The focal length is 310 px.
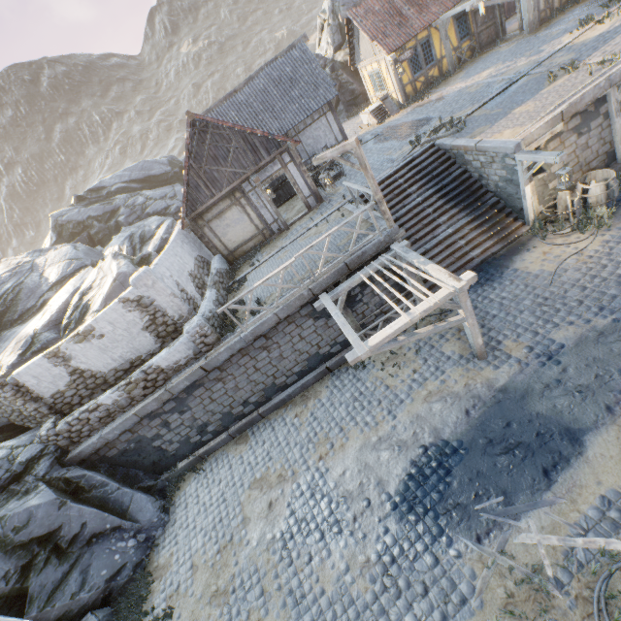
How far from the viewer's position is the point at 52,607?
855 centimetres

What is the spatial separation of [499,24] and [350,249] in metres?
19.1

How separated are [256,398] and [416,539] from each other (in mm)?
6745

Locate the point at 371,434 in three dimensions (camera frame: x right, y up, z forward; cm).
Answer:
(181, -368, 924)

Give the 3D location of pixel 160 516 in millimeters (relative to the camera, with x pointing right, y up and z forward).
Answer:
(-5247, -7216, 10867)

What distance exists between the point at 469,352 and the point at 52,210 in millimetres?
95037

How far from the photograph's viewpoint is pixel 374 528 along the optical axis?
7.53 meters

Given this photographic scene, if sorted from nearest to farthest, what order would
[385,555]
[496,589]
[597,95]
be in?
1. [496,589]
2. [385,555]
3. [597,95]

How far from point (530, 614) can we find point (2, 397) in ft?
49.8

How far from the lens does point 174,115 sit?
70938 mm

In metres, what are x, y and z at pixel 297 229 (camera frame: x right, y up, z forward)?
(-0.62, 3.81, 14.59)

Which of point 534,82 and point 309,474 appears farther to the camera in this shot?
point 534,82

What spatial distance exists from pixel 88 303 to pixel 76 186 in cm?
8053

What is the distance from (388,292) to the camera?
11.2 m

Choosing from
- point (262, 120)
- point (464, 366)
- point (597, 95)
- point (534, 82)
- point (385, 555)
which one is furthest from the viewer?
point (262, 120)

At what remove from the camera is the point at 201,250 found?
1453cm

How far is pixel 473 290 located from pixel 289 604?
10512 mm

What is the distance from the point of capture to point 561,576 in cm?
552

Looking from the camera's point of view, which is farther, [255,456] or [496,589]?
[255,456]

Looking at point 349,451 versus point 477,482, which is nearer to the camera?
point 477,482

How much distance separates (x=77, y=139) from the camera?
255ft

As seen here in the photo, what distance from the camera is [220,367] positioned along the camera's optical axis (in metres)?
11.0

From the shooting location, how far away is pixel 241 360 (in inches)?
435
